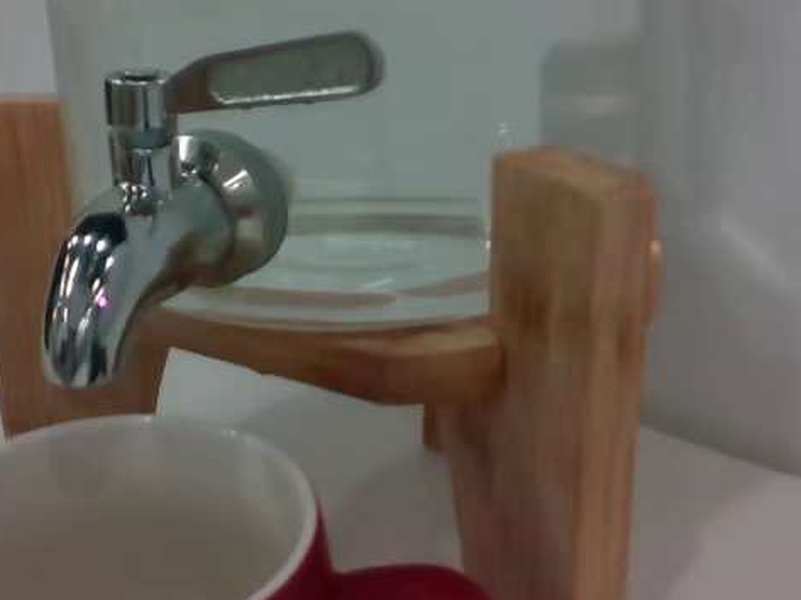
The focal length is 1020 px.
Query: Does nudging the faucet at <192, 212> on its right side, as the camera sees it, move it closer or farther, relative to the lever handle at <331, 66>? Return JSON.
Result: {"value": "farther"}
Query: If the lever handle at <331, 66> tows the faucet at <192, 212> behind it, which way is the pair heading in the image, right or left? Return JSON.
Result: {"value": "right"}
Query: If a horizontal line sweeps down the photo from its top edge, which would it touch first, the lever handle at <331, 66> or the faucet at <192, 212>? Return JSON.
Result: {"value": "the lever handle"}
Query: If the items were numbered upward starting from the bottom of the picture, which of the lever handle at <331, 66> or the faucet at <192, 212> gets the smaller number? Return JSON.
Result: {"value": "the faucet"}
